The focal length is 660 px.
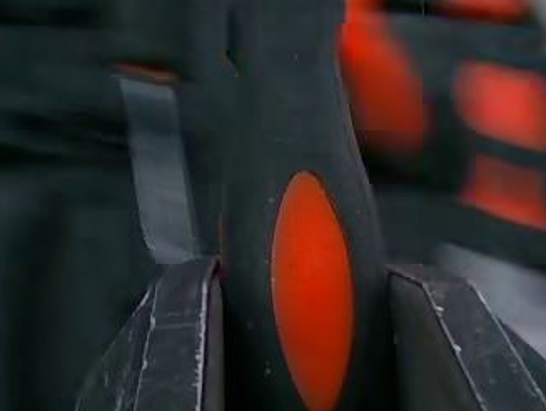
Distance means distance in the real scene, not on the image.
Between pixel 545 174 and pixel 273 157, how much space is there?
0.157 meters

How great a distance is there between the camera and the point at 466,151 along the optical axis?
0.735 ft

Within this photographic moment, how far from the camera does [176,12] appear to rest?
0.824 feet

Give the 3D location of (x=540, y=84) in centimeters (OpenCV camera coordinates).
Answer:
(10.0, -4.5, 25.1)

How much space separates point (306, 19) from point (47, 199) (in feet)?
0.370

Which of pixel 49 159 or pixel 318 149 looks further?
pixel 49 159

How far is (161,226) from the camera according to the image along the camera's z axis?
7.64 inches

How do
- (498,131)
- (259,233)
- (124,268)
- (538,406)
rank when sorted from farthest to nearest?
1. (498,131)
2. (124,268)
3. (259,233)
4. (538,406)

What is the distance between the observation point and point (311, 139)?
9.8 cm

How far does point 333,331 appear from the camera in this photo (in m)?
0.085

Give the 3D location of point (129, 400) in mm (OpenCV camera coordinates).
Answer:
(-14, 19, 63)

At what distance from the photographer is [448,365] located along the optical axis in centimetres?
6.9

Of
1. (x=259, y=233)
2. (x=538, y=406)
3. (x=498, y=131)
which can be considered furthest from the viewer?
(x=498, y=131)

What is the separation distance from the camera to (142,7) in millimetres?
251

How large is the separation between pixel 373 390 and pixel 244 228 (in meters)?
0.028

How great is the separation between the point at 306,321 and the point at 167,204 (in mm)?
120

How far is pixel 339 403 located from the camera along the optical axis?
3.26 inches

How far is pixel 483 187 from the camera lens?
0.216m

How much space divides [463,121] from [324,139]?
14.7cm

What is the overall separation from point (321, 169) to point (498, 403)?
0.044 meters

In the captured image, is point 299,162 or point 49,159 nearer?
point 299,162

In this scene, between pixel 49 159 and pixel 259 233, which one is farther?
pixel 49 159

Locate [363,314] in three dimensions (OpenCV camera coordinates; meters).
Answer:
(0.012, 0.015, 0.087)
